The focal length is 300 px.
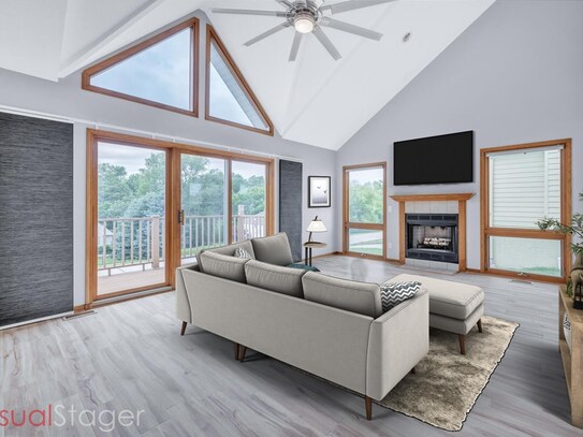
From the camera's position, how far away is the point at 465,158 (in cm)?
515

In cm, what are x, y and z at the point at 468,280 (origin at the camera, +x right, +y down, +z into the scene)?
(285, 100, 458)

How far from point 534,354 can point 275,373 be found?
6.94 ft

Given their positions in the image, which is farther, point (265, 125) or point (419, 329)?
point (265, 125)

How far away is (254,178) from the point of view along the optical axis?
557cm

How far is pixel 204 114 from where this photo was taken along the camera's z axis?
4.65 metres

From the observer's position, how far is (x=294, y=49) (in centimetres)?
323

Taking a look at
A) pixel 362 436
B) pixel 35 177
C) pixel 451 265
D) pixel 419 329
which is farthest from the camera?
pixel 451 265

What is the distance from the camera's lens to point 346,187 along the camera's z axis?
7.15 metres

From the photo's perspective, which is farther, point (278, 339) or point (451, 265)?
point (451, 265)

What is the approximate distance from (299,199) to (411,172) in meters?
2.37

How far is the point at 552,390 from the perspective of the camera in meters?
1.87

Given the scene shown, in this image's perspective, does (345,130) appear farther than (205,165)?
Yes

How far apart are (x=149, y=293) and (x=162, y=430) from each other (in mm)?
2757

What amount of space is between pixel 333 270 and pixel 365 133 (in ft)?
10.7

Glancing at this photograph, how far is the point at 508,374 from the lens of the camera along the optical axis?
2077mm

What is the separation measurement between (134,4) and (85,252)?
9.09ft

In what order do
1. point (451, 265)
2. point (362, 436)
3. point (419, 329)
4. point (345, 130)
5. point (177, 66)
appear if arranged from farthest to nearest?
point (345, 130) > point (451, 265) > point (177, 66) > point (419, 329) > point (362, 436)

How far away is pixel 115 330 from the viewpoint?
3.02 meters

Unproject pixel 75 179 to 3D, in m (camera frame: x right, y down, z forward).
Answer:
(-2.44, -0.44, 3.51)

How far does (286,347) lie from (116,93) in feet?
12.2

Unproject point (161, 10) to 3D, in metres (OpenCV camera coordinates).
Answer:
(-1.49, -2.41, 3.51)

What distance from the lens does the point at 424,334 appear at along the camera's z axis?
206 centimetres
